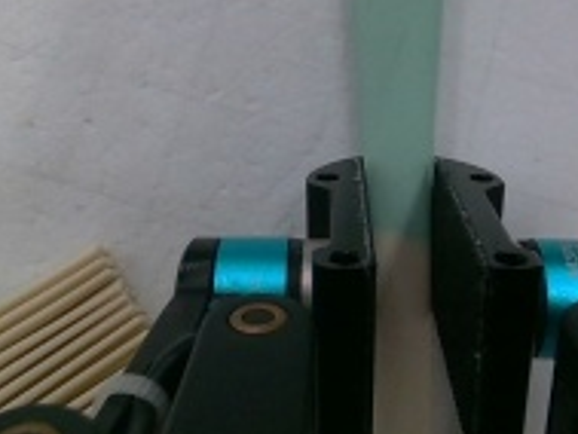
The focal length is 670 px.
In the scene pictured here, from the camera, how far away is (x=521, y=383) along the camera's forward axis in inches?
3.00

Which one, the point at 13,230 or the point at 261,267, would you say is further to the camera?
the point at 13,230

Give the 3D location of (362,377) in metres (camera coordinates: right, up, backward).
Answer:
(0.009, -0.018, -0.077)

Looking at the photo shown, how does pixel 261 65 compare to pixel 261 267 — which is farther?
pixel 261 65

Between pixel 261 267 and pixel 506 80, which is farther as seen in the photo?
pixel 506 80

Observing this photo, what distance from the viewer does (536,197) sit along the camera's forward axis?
11.0 centimetres

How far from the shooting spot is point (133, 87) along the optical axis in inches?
4.62

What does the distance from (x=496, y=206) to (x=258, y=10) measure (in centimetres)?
5.6

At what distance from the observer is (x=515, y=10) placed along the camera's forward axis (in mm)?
113

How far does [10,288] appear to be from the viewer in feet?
0.38

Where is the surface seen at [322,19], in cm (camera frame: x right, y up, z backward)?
(0.6, 3.5, -11.6)

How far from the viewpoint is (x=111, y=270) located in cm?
11.3

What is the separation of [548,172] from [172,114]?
0.07 m

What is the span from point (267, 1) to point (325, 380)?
0.229 ft

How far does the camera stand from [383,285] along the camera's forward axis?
3.73 inches

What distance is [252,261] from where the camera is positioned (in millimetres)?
81

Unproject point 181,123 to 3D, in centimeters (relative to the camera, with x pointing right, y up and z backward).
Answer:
(-1.8, 1.6, -11.6)

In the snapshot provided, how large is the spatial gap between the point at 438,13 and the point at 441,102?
0.050ft

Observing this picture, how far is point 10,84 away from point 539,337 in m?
0.10

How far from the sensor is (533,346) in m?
0.07

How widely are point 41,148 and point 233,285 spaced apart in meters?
0.06
